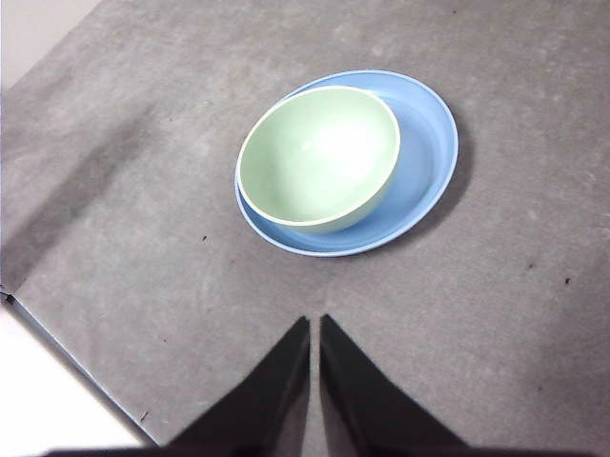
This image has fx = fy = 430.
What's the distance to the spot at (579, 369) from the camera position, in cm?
Estimated at 27.0 cm.
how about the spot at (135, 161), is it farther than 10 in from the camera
yes
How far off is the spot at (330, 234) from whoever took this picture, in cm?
Around 36.6 cm.
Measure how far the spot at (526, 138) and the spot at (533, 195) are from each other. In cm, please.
The distance is about 5.6 cm.
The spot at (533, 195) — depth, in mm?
Somewhere near 334 mm.
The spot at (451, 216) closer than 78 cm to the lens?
yes
